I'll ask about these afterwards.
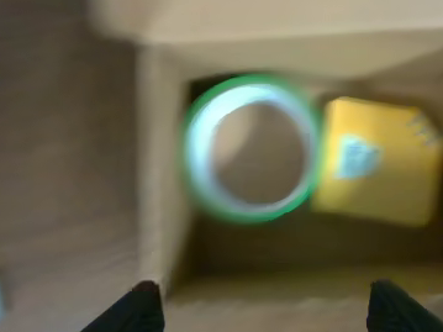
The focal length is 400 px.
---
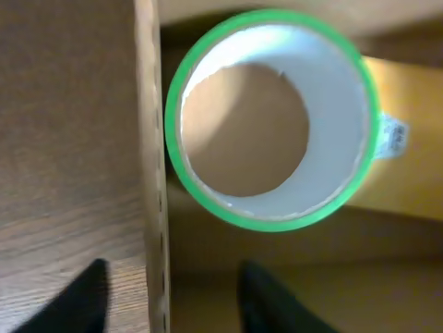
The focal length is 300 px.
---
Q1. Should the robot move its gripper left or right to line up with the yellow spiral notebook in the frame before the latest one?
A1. right

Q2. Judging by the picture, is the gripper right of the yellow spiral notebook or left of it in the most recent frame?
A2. left

